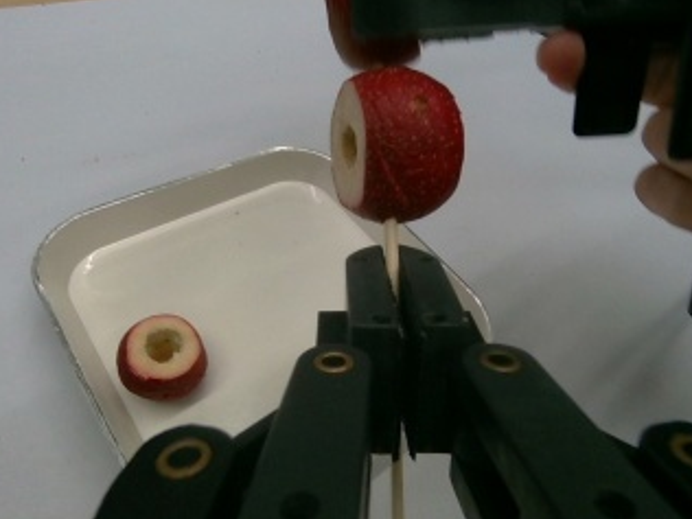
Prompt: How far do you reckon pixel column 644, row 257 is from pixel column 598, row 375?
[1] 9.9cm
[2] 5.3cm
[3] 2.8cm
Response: [1]

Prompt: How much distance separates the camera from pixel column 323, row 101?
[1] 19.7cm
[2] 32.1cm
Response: [2]

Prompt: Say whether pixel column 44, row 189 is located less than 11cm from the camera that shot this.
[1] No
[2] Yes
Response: [1]

